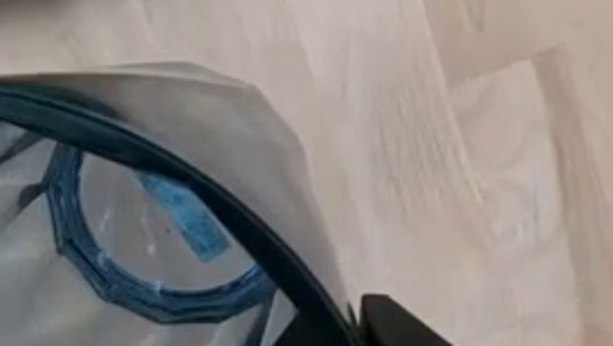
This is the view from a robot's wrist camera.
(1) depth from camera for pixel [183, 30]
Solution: around 24.4 cm
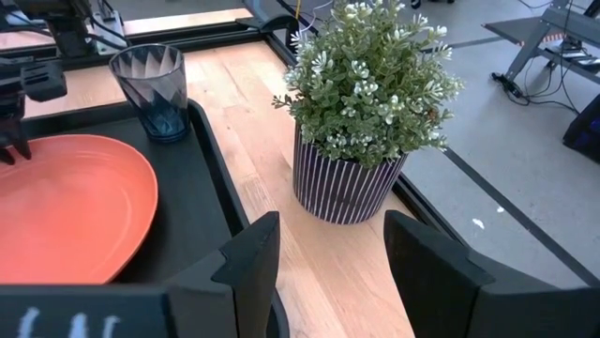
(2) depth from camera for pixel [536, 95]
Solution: around 240.1 cm
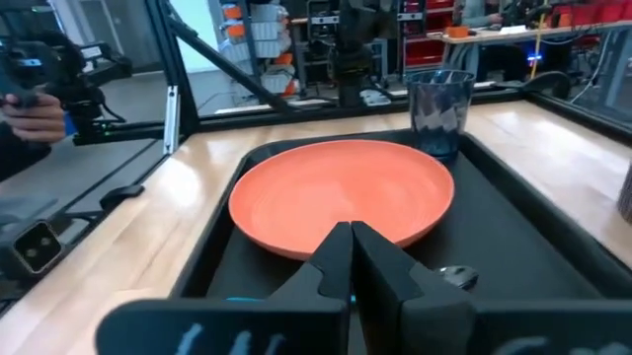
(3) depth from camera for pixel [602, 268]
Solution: around 24.1 cm
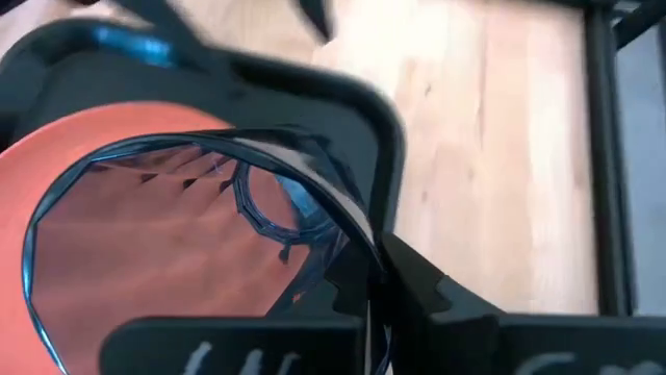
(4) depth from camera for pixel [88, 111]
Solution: around 26.5 cm
